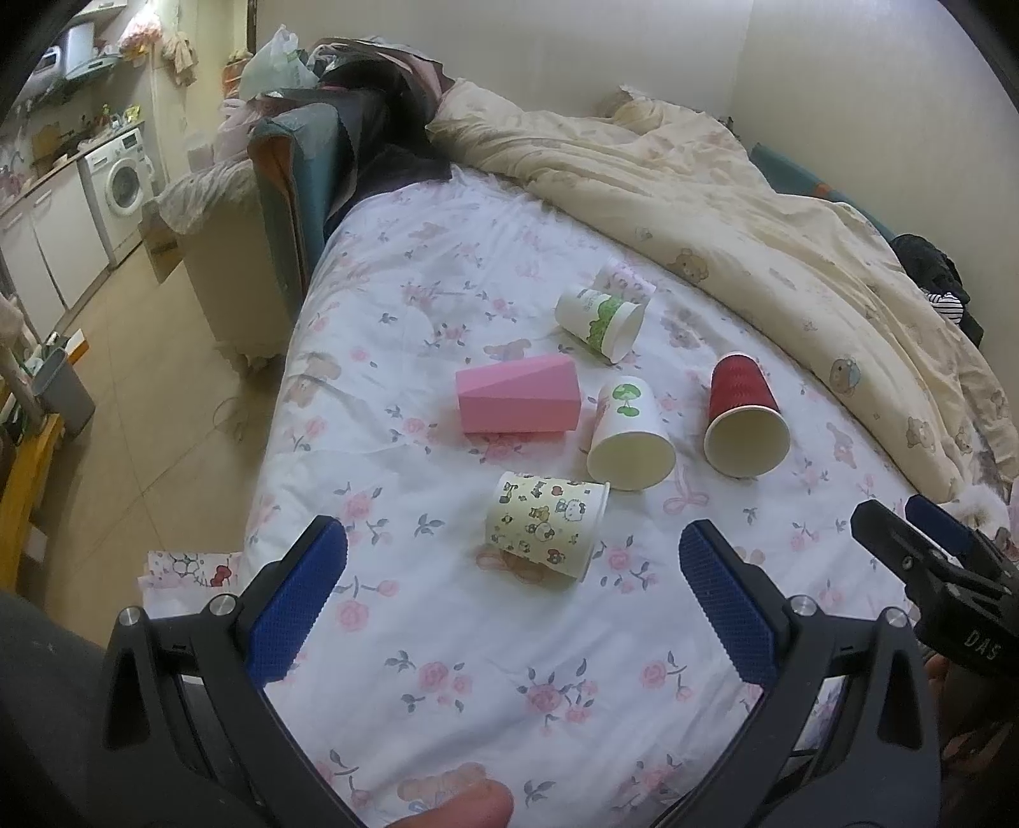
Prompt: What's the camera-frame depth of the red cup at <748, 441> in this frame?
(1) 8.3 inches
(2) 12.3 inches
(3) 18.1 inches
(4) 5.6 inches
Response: 2

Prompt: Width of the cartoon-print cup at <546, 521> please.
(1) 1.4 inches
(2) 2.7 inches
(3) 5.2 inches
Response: 2

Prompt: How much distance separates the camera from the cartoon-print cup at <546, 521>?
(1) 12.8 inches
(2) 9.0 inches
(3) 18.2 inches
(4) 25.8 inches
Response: 2

